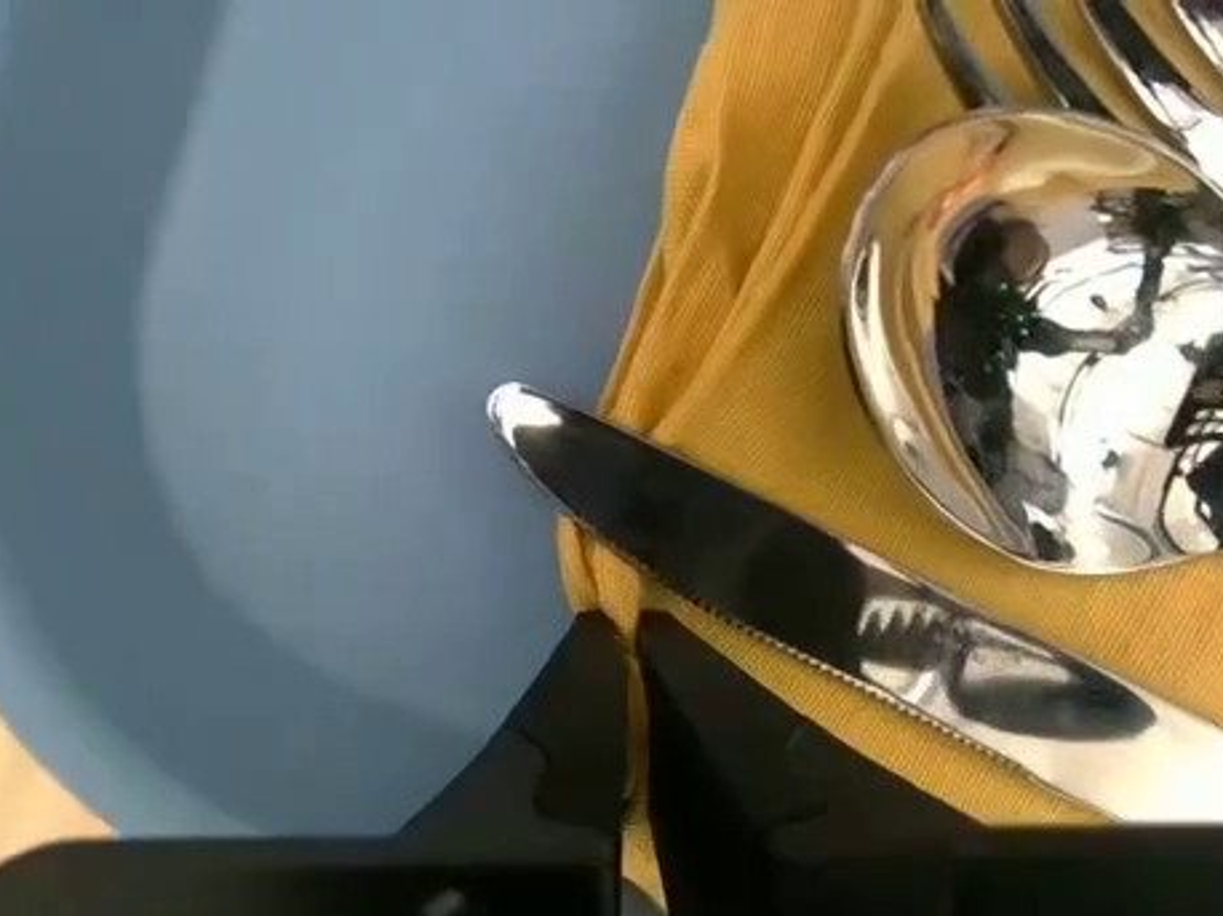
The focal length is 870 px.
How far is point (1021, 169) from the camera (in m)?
0.097
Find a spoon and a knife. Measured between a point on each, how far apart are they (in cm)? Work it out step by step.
Spoon: pixel (1072, 324), depth: about 9.6 cm
Knife: pixel (1066, 722), depth: about 10.4 cm
Difference in the image plane: about 4.7 cm
Depth difference = 10.4 - 9.6 = 0.8 cm
Total distance = sqrt(difference in the image plane^2 + depth difference^2) = sqrt(4.7^2 + 0.8^2) = 4.8 cm
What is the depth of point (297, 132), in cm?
10.3
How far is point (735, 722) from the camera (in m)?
0.075
